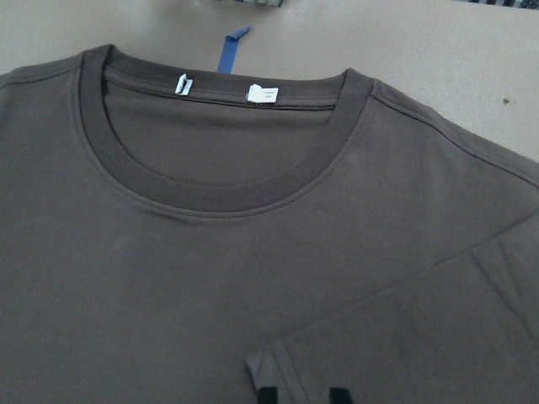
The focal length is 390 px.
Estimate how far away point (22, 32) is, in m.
0.291
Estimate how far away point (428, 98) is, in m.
0.254
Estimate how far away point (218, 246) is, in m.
0.228
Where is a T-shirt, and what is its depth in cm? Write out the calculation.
Position in the image: (212, 246)
Edges: (269, 77), (269, 386)
Size in the image = 386 - 77 = 309 px
Actual size: about 19.0 cm
Distance = focal length * actual size / size in the image = 390 * 19.0 / 309 = 24.0 cm
